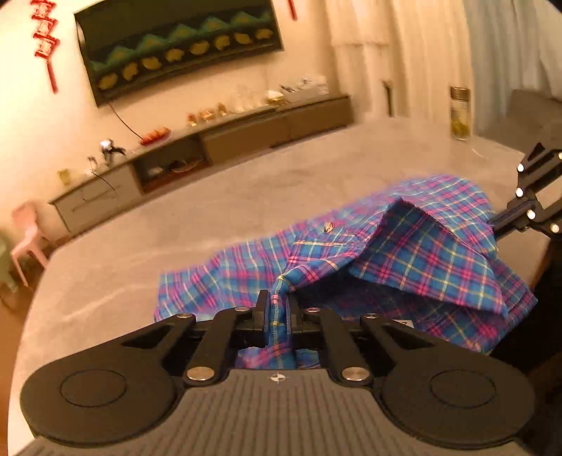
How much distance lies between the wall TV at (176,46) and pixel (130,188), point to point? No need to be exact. 1.1 metres.
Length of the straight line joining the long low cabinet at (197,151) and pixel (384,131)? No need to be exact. 1.5 metres.
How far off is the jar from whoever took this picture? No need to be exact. 0.5 metres.
